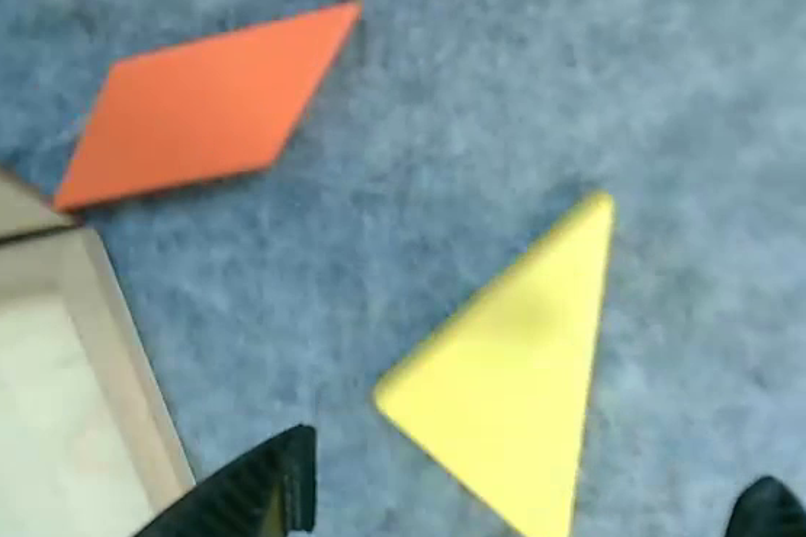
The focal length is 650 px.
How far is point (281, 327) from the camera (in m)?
0.155
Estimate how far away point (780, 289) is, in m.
0.147
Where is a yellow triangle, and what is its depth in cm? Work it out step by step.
Pixel: (516, 366)
Edge pixels: (410, 354), (591, 380)
Apparent span = √((591 - 410)² + (380 - 354)²) = 183 px
Real span ≈ 4.1 cm
Depth = focal length · real span / apparent span = 650 · 4.1 / 183 = 14.6 cm
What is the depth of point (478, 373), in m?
0.149
